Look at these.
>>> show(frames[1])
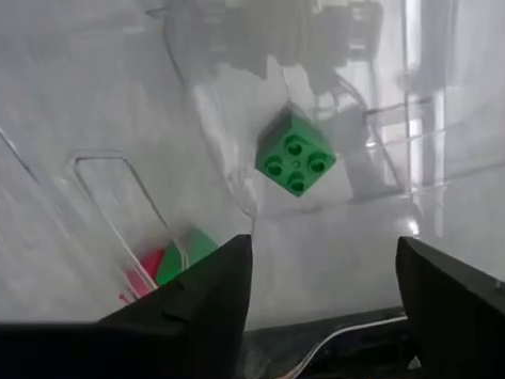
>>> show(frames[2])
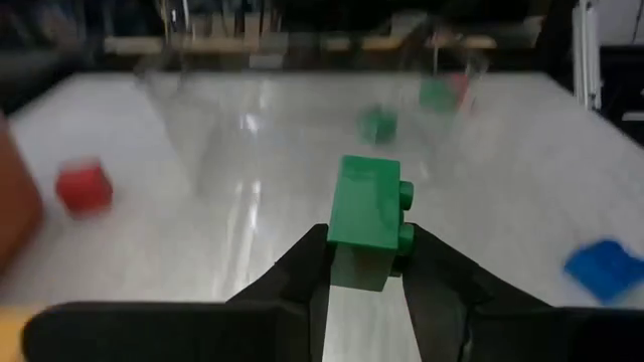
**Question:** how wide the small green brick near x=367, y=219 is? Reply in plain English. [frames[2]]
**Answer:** The small green brick near x=367, y=219 measures 2.4 cm across.

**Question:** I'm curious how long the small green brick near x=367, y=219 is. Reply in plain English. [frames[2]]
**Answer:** The real-world length of the small green brick near x=367, y=219 comes to approximately 4.1 cm.

